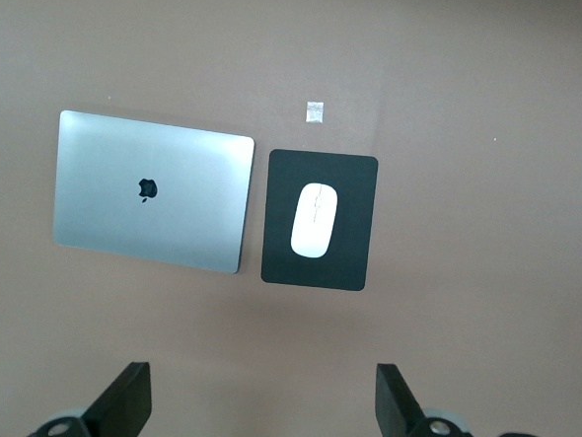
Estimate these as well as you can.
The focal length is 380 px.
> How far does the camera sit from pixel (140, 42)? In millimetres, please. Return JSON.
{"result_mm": 570}
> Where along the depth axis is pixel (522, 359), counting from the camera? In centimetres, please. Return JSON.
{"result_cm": 59.2}
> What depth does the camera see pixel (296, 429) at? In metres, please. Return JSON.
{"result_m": 0.629}
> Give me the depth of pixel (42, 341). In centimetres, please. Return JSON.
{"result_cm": 63.7}
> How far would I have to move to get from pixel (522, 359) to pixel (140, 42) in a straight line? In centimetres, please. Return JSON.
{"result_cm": 76.1}
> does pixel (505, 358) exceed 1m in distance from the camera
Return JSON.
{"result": false}
